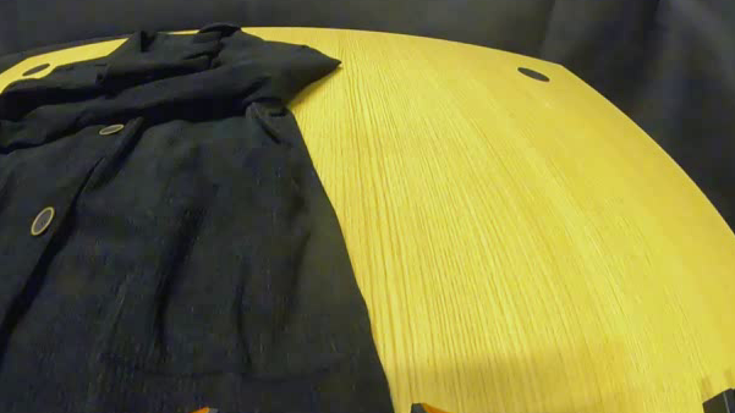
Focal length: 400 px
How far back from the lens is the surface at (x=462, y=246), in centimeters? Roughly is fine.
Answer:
26 cm.
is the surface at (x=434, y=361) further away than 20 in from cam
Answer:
No.
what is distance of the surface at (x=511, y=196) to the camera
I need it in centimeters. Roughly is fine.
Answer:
32 cm.
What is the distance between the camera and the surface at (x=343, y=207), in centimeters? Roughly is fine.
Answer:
27 cm.
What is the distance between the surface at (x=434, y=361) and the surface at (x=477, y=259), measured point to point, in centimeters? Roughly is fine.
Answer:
9 cm.
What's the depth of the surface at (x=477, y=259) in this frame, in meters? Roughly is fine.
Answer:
0.25 m.
